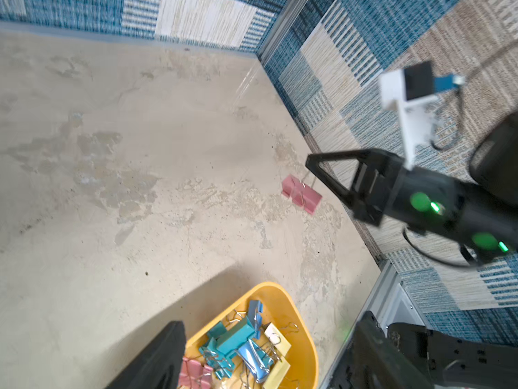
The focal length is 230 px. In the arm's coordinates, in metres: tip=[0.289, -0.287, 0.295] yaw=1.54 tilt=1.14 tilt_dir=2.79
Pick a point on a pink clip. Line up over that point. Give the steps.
Pink clip: at (196, 373)
Going straight down, the gripper lands at: (145, 351)
Error right in the picture ≈ 0.066 m
Error up in the picture ≈ -0.022 m
Picture right, in the arm's axes = (cos(yaw), sin(yaw)) = (cos(1.54), sin(1.54)) = (0.031, 1.000)
Picture up, in the arm's axes = (-sin(yaw), cos(yaw)) = (-1.000, 0.031)
Move = error right × picture right + error up × picture up = 0.066 × (0.031, 1.000) + (-0.022) × (-1.000, 0.031) = (0.024, 0.065) m
Goal = tip + move = (0.289, -0.287) + (0.024, 0.065) = (0.313, -0.222) m
Distance to move = √(0.024² + 0.065²) = 0.069 m
Already lined up (within 0.02 m)? 0.069 ≥ 0.02, so no
